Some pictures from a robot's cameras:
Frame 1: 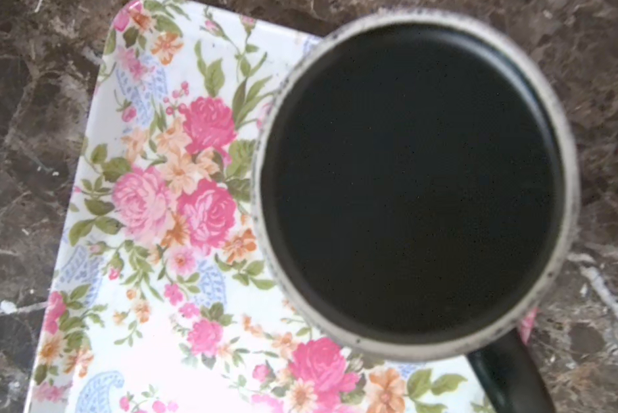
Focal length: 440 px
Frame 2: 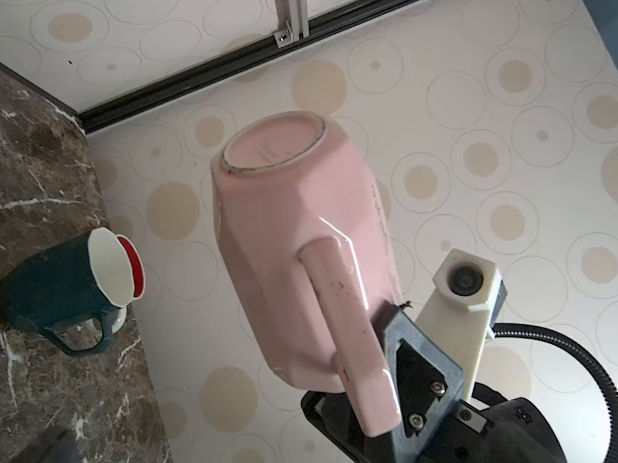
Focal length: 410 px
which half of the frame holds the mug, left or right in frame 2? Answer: left
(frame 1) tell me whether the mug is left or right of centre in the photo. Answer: right
